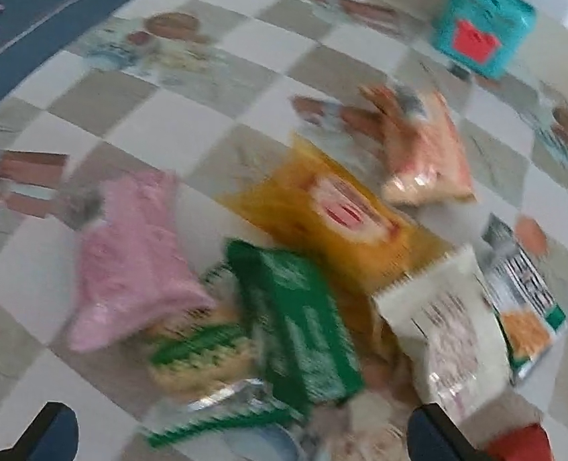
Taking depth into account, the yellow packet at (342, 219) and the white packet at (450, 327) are 7.1 centimeters apart.
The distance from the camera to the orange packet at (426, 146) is 22.7 centimeters.
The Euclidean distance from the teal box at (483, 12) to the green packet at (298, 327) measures 30.7 centimeters.
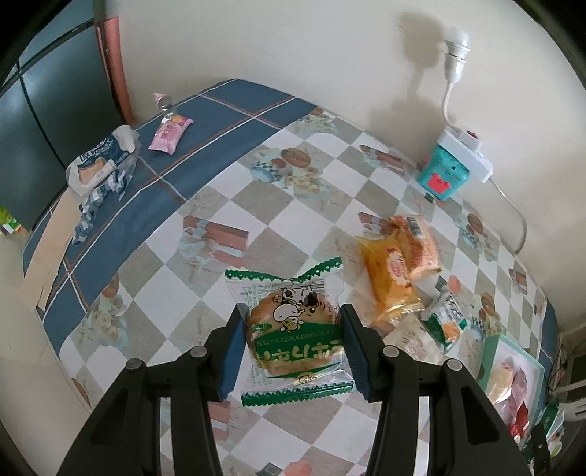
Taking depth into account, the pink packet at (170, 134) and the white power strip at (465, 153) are 49.8 centimeters apart.
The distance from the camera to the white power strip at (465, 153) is 26.7 centimeters.
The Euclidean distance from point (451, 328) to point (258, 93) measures 59.4 centimeters.
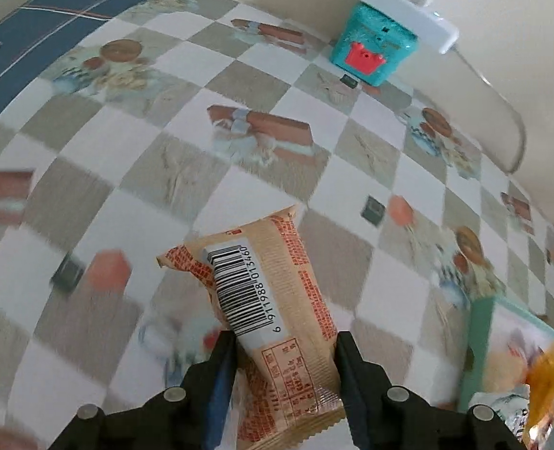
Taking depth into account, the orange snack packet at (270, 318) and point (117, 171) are 16.7 centimeters apart.
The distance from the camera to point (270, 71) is 27.7 centimeters.
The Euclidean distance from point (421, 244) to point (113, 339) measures 25.7 centimeters.
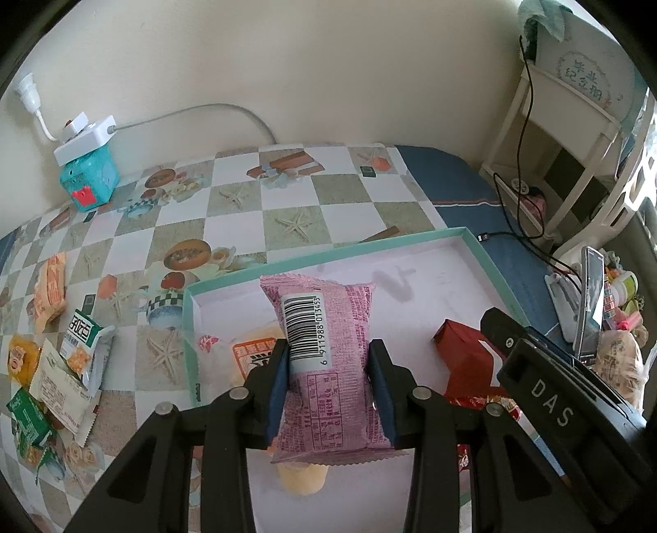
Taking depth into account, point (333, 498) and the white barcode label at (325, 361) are 12.1 centimeters apart.
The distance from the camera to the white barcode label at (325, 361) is 10.1 centimeters.
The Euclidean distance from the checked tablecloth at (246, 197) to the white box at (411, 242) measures 19.1 centimeters.
